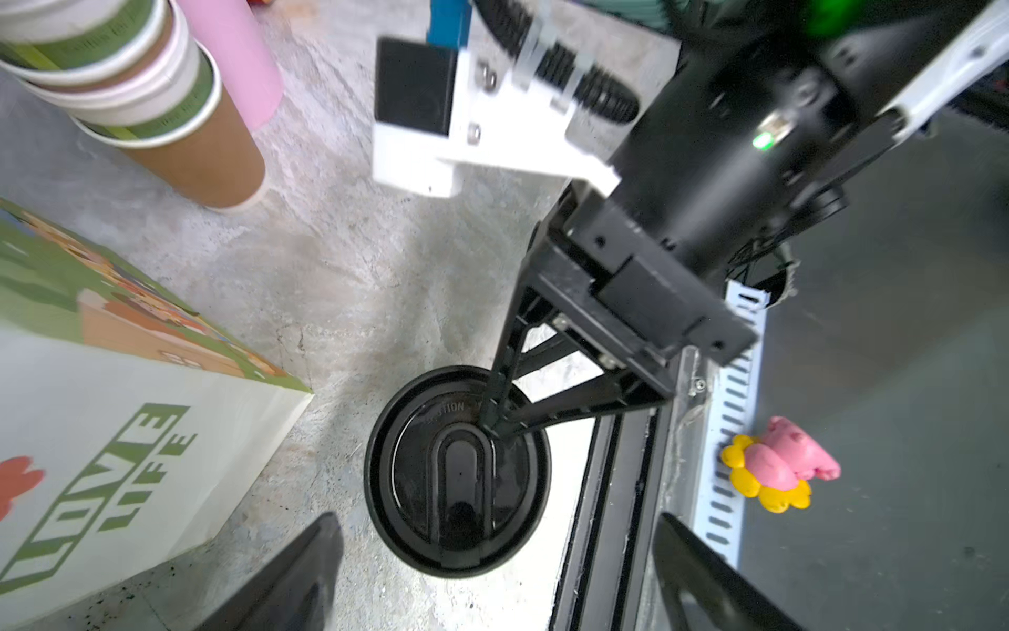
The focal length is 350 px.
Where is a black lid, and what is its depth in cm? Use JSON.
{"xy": [457, 487], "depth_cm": 15.4}
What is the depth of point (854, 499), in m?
0.292
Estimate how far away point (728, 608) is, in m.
0.065
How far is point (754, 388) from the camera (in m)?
0.309
